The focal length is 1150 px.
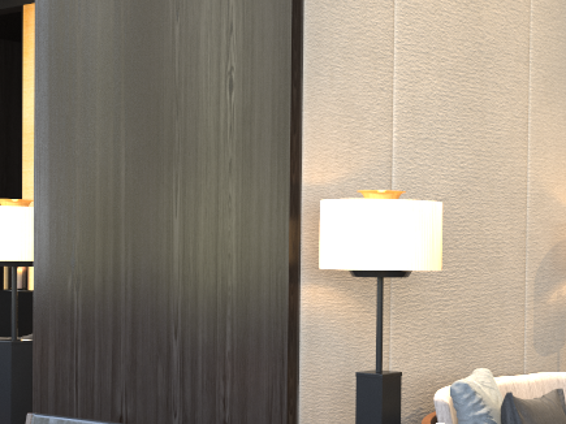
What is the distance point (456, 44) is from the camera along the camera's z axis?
4379mm

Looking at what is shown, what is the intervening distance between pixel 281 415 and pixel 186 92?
3.69ft

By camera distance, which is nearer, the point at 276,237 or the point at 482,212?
the point at 276,237

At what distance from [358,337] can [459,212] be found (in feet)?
2.52

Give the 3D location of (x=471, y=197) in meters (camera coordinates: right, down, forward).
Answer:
(0.73, -0.06, 4.45)

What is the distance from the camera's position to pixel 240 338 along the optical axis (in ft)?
12.3

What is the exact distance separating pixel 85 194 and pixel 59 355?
60 cm

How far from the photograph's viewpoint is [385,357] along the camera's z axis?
159 inches

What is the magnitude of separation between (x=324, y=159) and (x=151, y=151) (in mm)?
633

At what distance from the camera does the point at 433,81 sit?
426cm

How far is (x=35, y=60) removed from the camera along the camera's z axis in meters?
4.47

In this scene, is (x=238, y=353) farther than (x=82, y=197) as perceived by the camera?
No

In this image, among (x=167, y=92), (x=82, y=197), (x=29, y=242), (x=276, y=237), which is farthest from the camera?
(x=29, y=242)

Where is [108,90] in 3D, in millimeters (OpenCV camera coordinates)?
(-603, -423, 4202)

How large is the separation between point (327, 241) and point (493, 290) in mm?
1354

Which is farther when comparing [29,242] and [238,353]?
[29,242]

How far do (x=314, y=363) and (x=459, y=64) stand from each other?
1.37m

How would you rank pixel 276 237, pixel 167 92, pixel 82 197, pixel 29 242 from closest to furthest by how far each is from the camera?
pixel 276 237 < pixel 167 92 < pixel 82 197 < pixel 29 242

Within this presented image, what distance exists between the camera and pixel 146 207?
405 cm

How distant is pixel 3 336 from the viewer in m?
14.1

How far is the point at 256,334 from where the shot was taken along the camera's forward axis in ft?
12.1

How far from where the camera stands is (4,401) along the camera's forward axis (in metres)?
4.67

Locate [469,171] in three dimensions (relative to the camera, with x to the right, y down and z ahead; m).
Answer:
(0.72, -0.16, 4.44)
